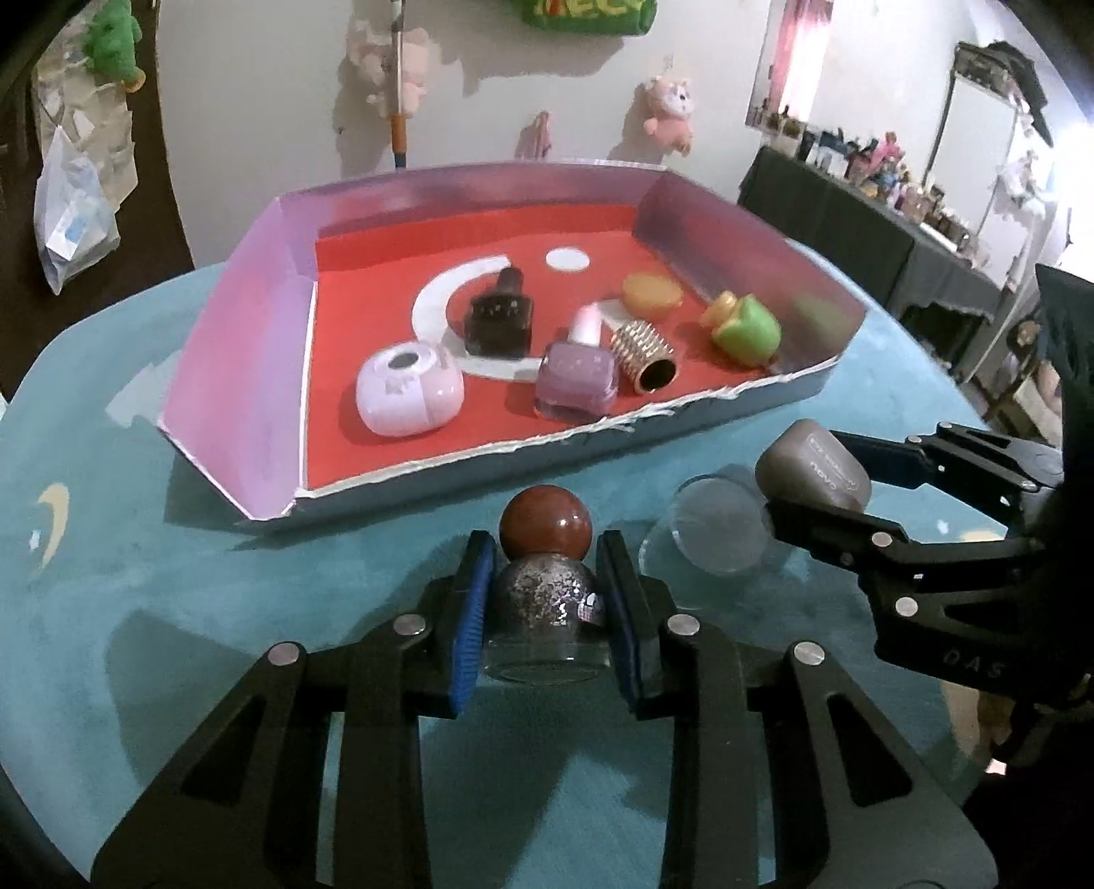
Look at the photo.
- Is the round red cap at (545, 530) too wide to be grasped by fingers that can open only to 2 inches?
- No.
- Given the location of the glitter bottle at (548, 608), what camera-frame translation (left/right, up/down, forward/back) would bring the round red cap at (545, 530) to it? In inches, please.
- Right: 0.0 inches; down: 0.6 inches; back: 0.6 inches.
